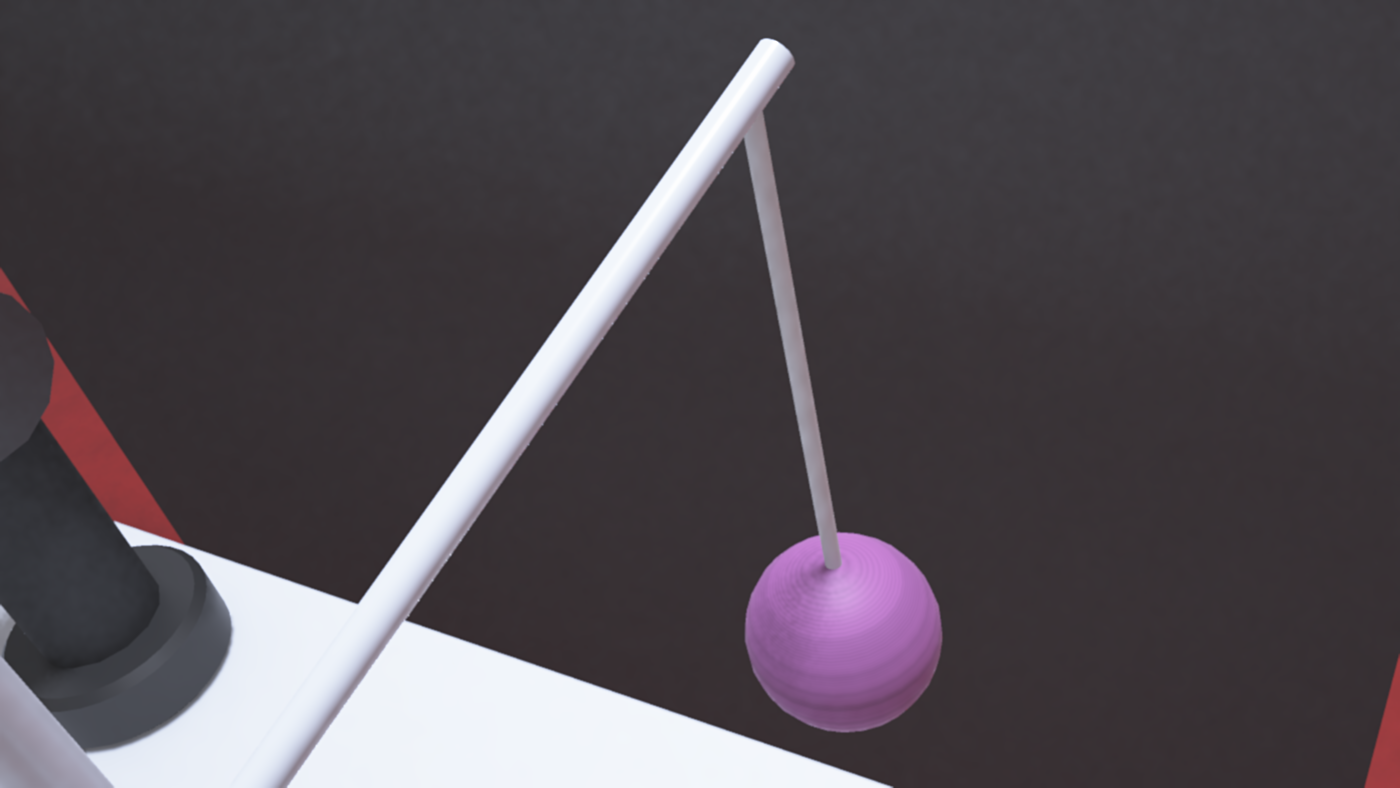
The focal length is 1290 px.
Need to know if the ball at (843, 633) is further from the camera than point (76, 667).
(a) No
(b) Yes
a
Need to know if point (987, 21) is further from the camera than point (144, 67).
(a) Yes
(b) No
b
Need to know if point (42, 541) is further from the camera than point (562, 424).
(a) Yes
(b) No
b
